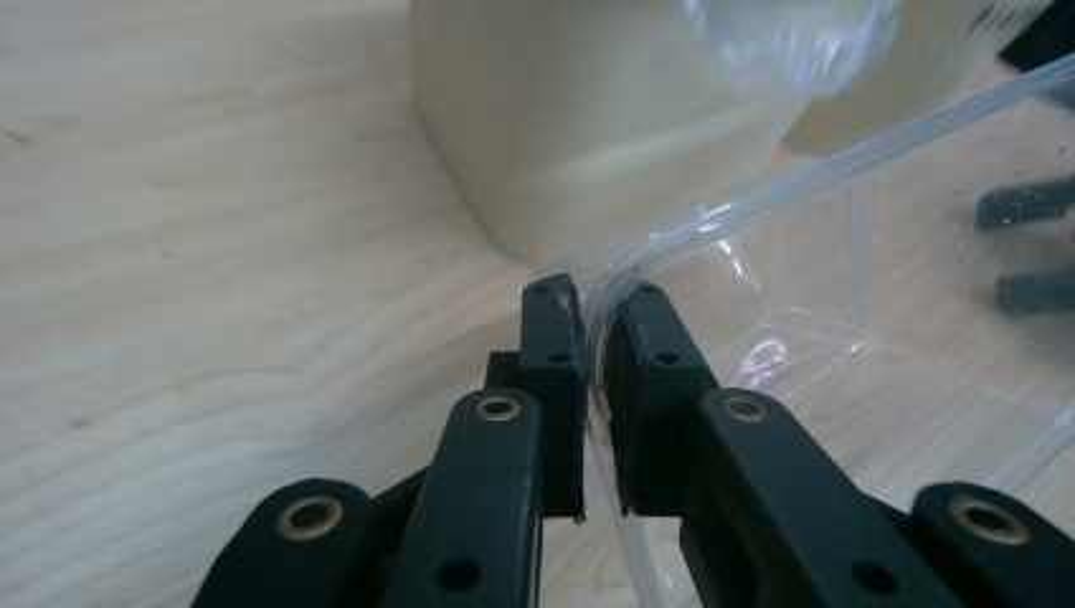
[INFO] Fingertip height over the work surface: 9.8cm
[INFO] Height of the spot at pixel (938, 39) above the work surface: 8.1cm
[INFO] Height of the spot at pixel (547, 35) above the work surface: 10.5cm
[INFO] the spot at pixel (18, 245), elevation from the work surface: 0.0cm
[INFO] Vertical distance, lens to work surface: 19.3cm
